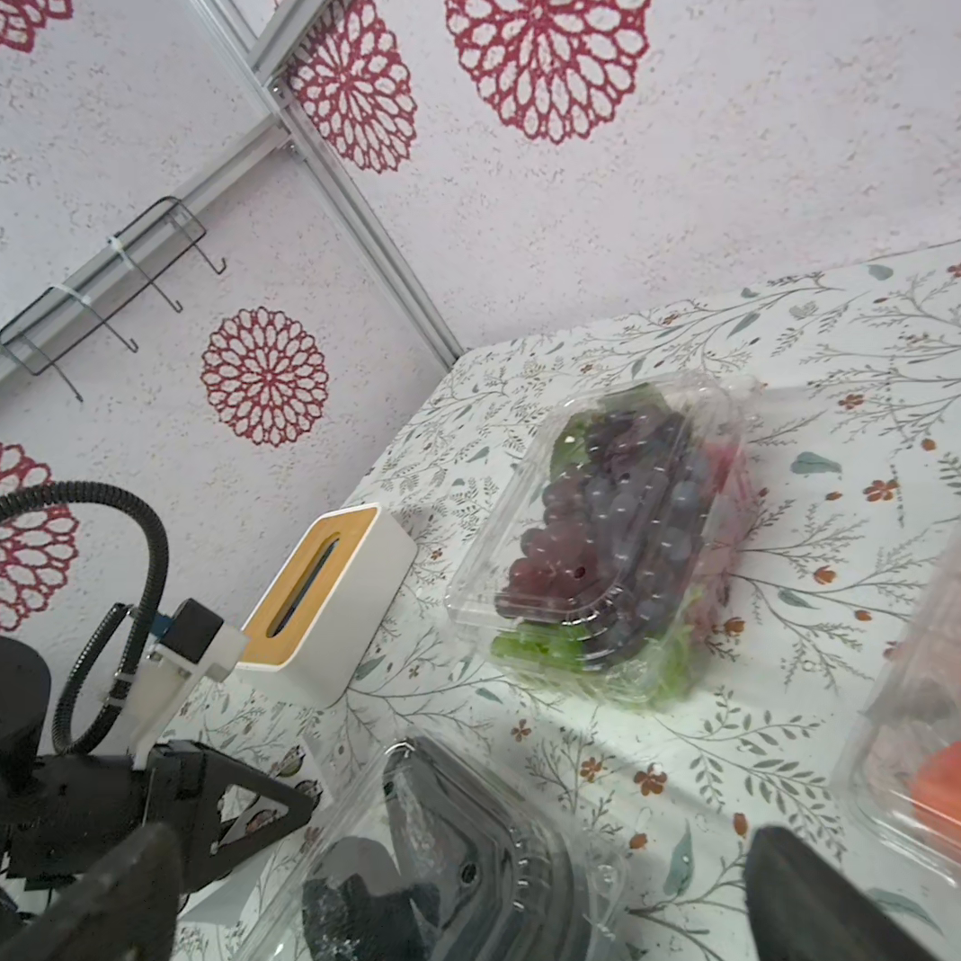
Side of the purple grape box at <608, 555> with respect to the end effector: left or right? Right
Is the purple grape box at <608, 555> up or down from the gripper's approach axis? Down
